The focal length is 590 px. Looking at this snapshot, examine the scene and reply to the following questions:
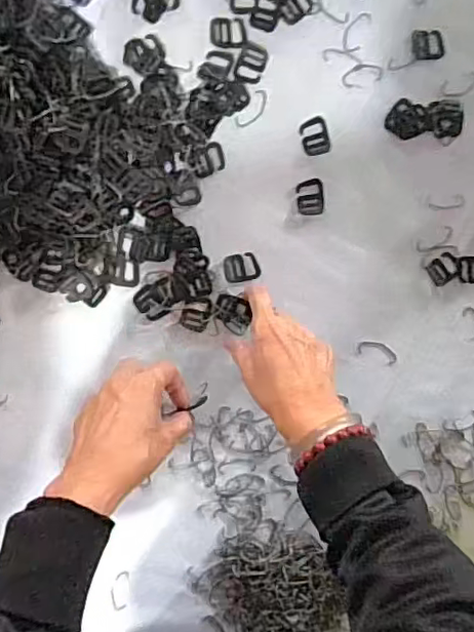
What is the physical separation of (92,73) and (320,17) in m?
0.21

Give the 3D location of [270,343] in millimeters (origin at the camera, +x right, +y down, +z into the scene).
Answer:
(27, 22, 472)

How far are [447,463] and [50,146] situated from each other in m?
0.47

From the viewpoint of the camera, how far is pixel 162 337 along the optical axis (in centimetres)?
56.0

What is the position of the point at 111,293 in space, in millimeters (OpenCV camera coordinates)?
(-115, -20, 556)

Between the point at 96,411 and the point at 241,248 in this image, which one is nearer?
the point at 96,411

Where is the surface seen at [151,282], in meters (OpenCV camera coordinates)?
(-0.078, -0.031, 0.553)

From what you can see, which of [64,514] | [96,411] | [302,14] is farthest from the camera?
[302,14]

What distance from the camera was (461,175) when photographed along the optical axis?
1.794 ft

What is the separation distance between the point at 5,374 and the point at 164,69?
31.5 centimetres

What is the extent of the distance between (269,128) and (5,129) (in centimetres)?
22.6

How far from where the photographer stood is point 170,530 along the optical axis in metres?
0.58

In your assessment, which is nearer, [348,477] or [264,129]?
[348,477]

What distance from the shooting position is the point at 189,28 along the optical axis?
1.767ft

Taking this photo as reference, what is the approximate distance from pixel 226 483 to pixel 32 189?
323 mm

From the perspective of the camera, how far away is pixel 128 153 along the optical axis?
1.740 ft

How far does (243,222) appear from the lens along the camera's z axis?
550 mm

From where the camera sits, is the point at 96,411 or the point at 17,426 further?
the point at 17,426

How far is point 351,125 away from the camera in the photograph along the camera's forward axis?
0.54 meters

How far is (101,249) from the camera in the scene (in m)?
0.55

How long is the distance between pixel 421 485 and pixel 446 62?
0.41 meters

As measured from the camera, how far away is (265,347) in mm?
472

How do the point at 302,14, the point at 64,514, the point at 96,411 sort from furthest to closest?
the point at 302,14
the point at 96,411
the point at 64,514
